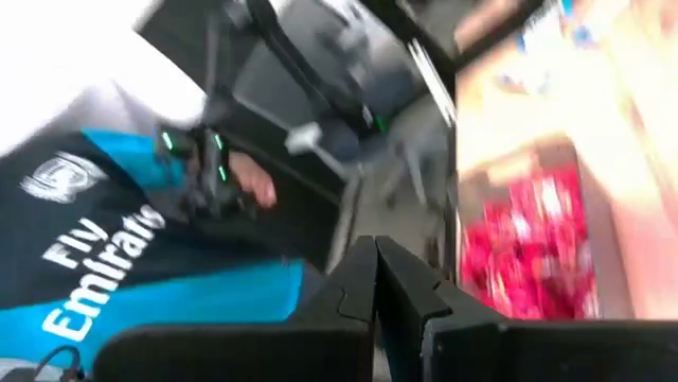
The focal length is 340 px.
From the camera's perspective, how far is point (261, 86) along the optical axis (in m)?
1.740

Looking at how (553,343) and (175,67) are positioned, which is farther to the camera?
(175,67)

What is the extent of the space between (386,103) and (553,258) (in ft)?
1.963

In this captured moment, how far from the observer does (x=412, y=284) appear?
7.2 cm

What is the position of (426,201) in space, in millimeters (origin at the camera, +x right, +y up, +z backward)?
(438, -53, -1864)

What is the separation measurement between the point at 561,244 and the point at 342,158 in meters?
1.517

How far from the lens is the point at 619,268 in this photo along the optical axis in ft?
0.957

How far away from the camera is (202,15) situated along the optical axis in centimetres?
208.8

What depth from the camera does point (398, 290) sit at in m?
0.075

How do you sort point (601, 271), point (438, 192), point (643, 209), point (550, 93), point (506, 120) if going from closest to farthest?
1. point (601, 271)
2. point (643, 209)
3. point (550, 93)
4. point (506, 120)
5. point (438, 192)

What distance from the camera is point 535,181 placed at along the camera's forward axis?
13.51 inches

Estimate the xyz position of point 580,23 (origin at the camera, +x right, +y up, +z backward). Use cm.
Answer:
(32.6, 23.3, -47.3)

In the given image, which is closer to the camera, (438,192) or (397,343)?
(397,343)

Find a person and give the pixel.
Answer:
[128, 227]

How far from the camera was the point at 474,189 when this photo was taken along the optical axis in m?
0.399

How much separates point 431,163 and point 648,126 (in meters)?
1.692

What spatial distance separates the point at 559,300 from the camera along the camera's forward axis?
270mm

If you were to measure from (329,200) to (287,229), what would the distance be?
39.9 centimetres
